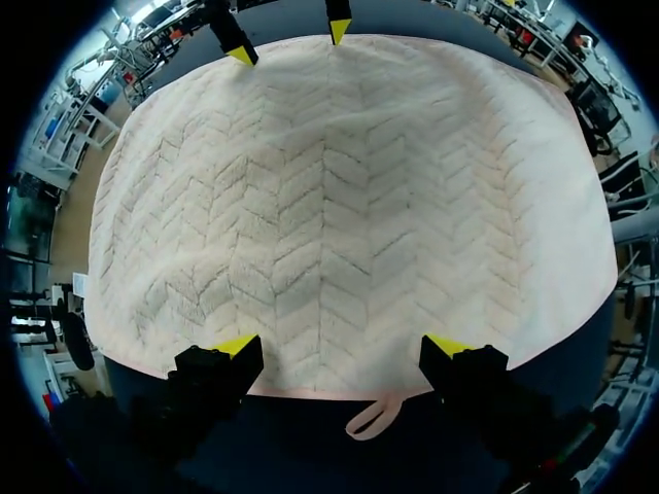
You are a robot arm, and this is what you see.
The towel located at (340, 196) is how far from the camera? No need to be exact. 0.12 m.
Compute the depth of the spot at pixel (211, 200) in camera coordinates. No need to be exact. 0.12 m.
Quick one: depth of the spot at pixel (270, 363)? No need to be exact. 0.11 m.
